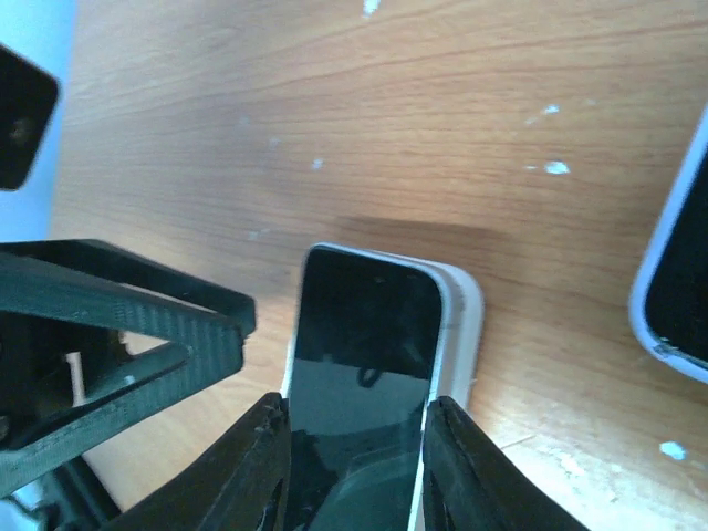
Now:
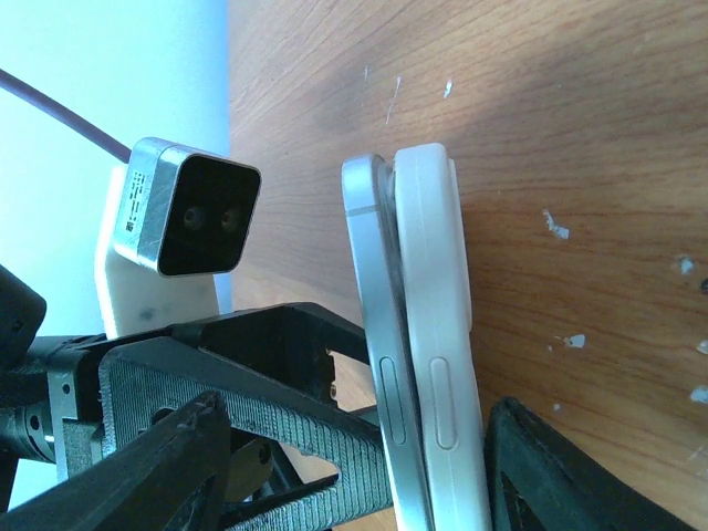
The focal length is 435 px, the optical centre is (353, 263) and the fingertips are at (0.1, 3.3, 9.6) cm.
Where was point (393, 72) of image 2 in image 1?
[269, 132]
